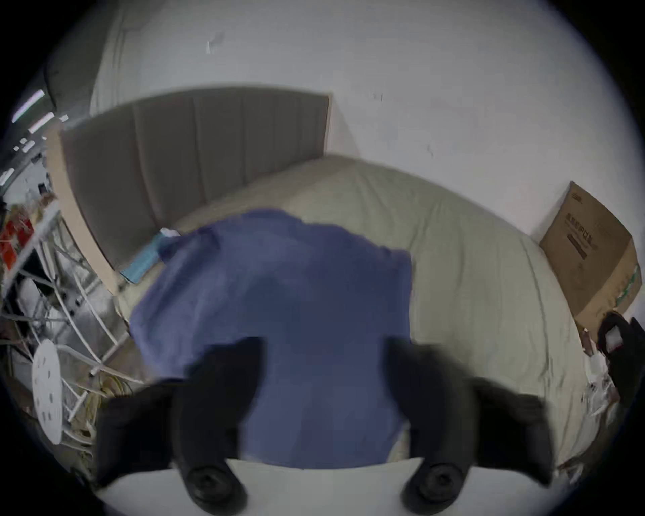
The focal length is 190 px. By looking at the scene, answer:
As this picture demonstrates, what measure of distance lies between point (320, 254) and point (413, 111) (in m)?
0.933

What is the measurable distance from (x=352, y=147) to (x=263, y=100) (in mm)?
632

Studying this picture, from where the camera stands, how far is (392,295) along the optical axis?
0.297 m

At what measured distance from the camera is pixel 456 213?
58.9 centimetres

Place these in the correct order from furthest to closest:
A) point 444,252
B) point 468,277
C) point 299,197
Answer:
point 299,197, point 444,252, point 468,277

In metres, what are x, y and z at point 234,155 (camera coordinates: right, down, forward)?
(-0.270, -0.316, 0.487)

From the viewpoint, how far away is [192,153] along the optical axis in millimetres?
360

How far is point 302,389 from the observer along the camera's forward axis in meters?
0.184

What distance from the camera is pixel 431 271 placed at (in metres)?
0.350

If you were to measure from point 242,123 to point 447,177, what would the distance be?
3.233 ft

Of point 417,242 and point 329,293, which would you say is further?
point 417,242

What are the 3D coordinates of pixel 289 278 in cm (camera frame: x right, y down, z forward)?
(-5.1, 3.0, 28.7)

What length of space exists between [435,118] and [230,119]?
2.968 feet

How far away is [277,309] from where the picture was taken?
24.9 cm

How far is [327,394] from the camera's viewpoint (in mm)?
182

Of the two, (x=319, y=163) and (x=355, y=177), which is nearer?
(x=355, y=177)

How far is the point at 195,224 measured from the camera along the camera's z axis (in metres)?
0.374

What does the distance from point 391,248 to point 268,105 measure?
60.7 cm

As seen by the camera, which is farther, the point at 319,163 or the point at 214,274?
the point at 319,163

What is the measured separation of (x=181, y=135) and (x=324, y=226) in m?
0.411

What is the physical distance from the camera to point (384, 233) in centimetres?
41.8

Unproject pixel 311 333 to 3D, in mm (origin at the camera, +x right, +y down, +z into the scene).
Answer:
(-14, 96, 234)

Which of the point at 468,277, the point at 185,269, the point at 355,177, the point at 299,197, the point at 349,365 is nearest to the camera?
the point at 349,365
